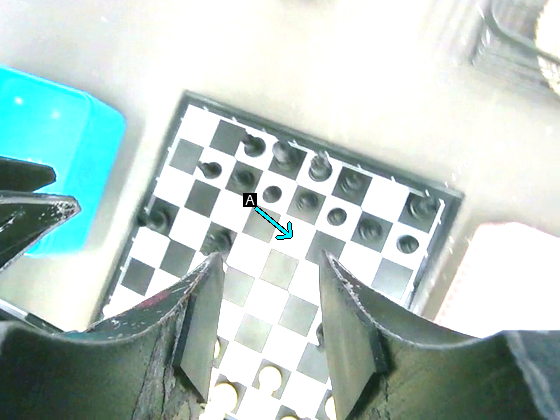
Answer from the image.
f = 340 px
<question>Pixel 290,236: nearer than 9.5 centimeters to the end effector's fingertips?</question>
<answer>nope</answer>
